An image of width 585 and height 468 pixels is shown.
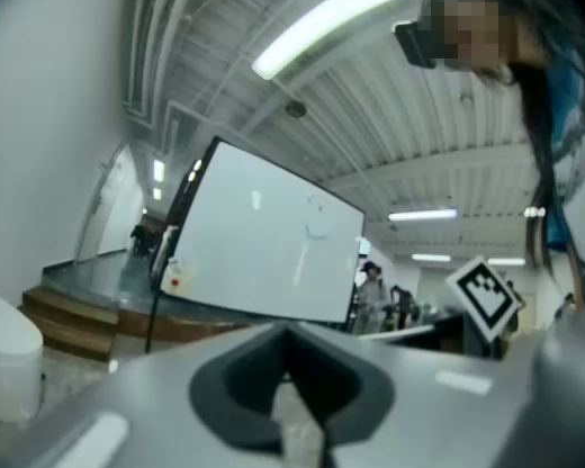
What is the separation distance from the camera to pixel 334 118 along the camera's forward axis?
1.817 m

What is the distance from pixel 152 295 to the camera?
1.868m

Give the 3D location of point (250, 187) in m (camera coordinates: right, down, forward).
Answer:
(-0.241, -0.271, 0.942)

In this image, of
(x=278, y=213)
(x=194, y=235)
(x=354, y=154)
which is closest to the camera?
(x=194, y=235)

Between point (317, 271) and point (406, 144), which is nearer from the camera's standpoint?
point (317, 271)

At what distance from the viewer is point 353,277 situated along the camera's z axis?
4.066ft

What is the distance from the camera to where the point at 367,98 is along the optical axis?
145.8cm

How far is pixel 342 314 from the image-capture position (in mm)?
1154

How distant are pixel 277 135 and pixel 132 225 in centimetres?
541.9

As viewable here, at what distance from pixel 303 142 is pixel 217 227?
2.062m

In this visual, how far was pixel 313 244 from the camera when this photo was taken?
1098 millimetres

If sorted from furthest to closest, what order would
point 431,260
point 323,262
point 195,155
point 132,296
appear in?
1. point 431,260
2. point 195,155
3. point 132,296
4. point 323,262

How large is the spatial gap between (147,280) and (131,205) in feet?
8.646

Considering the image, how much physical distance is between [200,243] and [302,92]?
6.050 ft

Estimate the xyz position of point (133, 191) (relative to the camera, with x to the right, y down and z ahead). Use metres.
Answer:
(-4.108, -1.154, 3.341)

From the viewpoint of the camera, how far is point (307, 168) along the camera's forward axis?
2897 millimetres

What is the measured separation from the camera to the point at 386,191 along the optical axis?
2910 millimetres

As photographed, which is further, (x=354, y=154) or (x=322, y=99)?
(x=354, y=154)

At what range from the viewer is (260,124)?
2109 millimetres

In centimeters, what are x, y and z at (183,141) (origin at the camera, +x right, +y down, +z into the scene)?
(-191.8, -169.1, 251.1)

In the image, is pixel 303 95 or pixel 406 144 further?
pixel 406 144

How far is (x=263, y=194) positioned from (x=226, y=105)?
1839mm

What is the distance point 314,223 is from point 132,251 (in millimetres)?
6464
